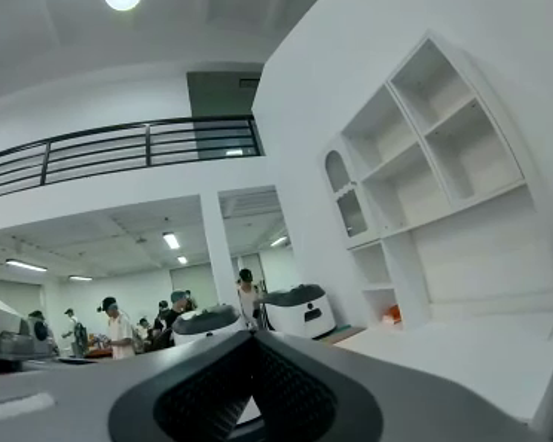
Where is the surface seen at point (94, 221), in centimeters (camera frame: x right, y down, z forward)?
(-224.0, -1.4, 229.0)

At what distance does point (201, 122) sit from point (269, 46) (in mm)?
2081

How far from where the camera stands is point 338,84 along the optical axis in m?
1.456

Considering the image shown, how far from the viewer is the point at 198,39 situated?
3131 millimetres

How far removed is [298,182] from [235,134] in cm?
144.5

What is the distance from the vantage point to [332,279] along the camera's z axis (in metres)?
1.917

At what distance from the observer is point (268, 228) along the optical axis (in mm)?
4727

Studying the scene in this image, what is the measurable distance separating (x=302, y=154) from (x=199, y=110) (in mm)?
3009

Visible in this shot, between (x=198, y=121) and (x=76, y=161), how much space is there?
1.738 metres

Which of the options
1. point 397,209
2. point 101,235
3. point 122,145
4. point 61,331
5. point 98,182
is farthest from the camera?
point 61,331

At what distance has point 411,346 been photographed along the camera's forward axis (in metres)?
0.830

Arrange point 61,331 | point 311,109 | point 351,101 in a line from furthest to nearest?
1. point 61,331
2. point 311,109
3. point 351,101

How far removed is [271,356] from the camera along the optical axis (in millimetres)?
92

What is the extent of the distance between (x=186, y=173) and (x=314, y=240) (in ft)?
5.379

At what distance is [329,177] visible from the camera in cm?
138.9

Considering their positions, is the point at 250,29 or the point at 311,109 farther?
the point at 250,29

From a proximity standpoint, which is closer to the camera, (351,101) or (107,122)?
(351,101)

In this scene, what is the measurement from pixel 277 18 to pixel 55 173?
4.707 m

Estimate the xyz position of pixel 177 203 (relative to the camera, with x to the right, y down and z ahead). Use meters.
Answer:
(-1.171, -0.218, 2.523)

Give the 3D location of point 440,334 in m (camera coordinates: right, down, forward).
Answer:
(0.739, 0.493, 0.827)

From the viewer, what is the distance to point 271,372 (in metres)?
0.091

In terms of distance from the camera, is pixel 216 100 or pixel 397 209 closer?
pixel 397 209

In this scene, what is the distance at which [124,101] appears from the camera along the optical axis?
9.144 ft
